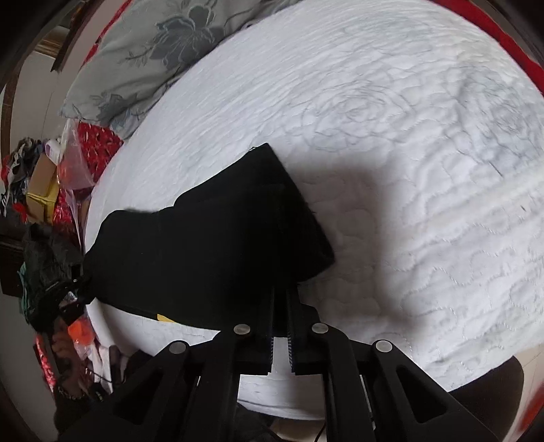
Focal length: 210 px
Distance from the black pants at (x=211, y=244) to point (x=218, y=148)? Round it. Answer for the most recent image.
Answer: Roughly 10 centimeters.
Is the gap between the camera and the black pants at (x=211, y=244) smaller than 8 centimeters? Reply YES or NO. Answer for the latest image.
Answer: NO
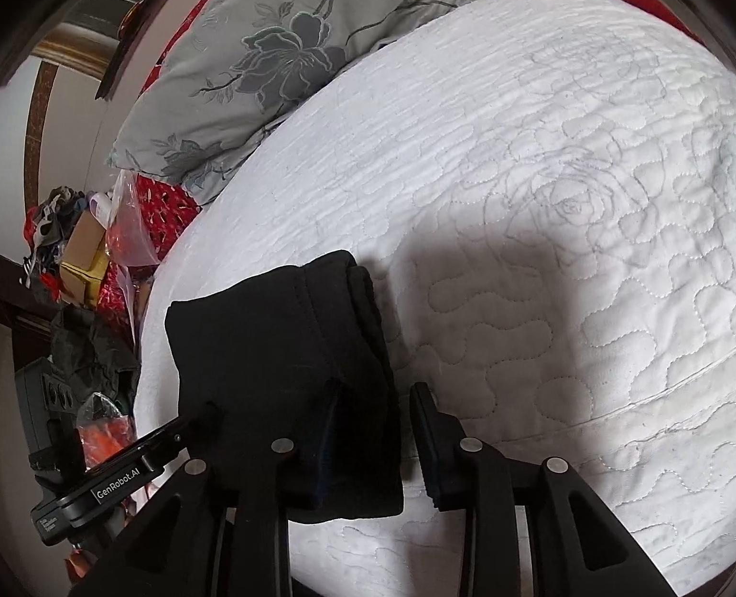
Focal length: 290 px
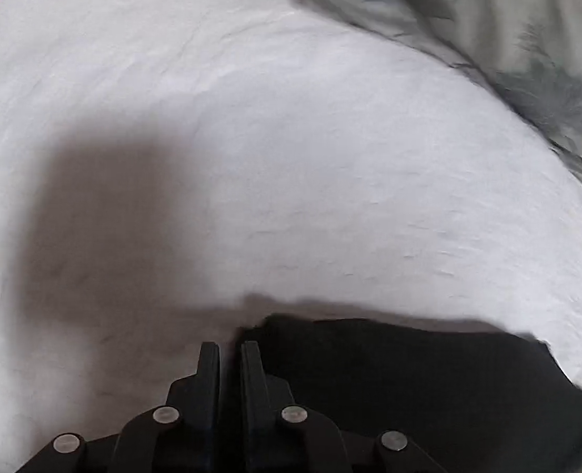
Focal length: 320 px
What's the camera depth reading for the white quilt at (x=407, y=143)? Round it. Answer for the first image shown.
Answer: The camera is 10 centimeters from the white quilt at (x=407, y=143).
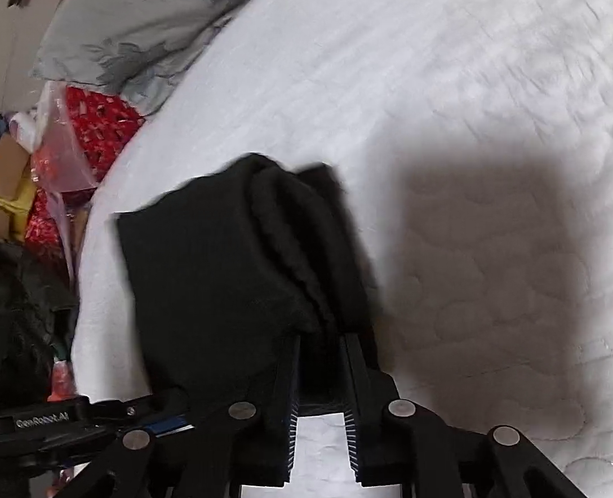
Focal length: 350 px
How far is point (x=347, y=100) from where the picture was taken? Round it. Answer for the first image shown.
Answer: Depth: 13 centimeters.
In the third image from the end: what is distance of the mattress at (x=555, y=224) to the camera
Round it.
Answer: It's 10 centimeters away.
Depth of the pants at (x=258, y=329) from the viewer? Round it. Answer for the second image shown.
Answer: 16 centimeters or so.
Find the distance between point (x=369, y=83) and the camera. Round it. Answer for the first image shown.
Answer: Its depth is about 12 centimeters.
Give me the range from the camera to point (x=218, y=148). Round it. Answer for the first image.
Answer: Around 19 centimeters.
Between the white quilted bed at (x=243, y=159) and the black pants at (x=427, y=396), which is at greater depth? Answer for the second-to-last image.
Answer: The farther one is the white quilted bed.
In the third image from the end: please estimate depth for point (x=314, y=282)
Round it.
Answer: It's roughly 14 centimeters from the lens.
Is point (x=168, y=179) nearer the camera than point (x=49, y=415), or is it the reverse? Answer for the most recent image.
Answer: Point (x=49, y=415) is nearer.
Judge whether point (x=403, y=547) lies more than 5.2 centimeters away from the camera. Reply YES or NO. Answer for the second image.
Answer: YES
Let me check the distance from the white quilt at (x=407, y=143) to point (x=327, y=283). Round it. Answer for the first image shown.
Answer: The distance is about 10 centimeters.
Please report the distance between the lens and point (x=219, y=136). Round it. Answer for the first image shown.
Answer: Close to 19 centimeters.
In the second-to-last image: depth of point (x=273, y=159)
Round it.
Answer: That's 18 centimeters.
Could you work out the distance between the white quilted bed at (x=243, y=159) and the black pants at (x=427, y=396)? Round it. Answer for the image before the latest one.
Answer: Somewhere around 16 centimeters.
